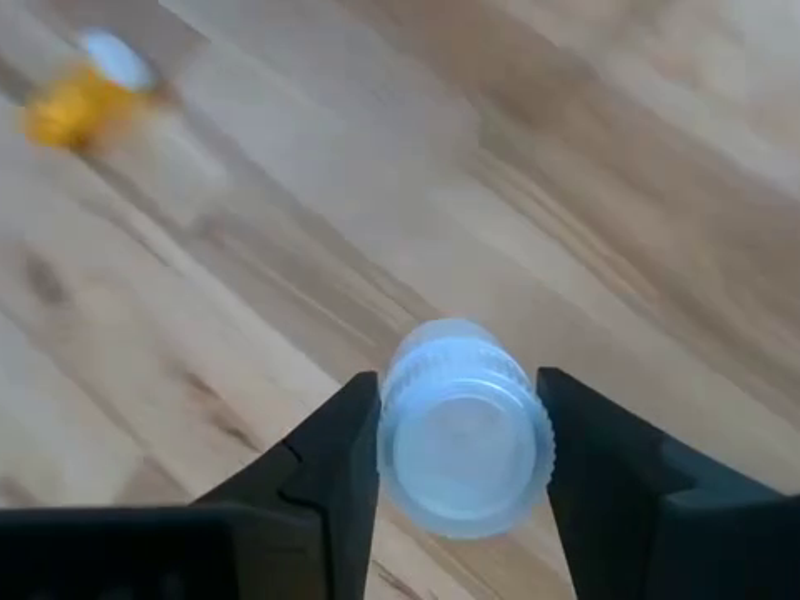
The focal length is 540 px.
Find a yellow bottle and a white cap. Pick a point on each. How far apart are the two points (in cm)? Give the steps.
Yellow bottle: pixel (95, 94), depth ≈ 25.9 cm
White cap: pixel (467, 435), depth ≈ 9.1 cm
Offset across the image ≈ 20.3 cm
Depth offset = 25.9 − 9.1 = 16.8 cm
Straight-line distance = √(offset across the image² + depth offset²) = √(20.3² + 16.8²) = 26.4 cm
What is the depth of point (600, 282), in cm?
21.1
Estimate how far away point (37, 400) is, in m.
0.285
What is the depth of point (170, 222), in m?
0.262
